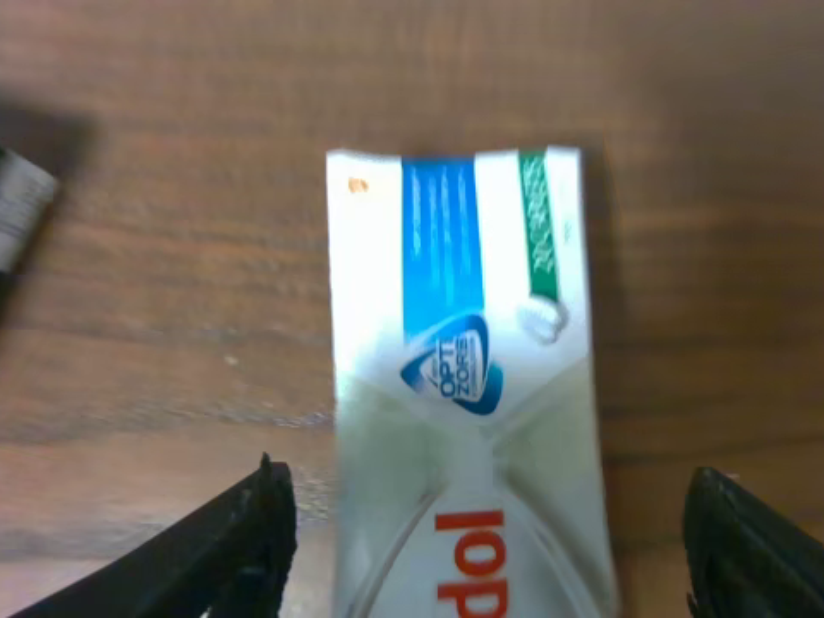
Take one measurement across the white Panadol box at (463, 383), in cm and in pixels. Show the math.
Physical size ≈ 4.8 cm
Edge pixels: (337, 385), (591, 382)
Size in pixels = sqrt((591 - 337)^2 + (385 - 382)^2) = 254 px
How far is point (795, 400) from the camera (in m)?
0.127
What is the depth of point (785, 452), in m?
0.125
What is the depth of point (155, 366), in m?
0.126
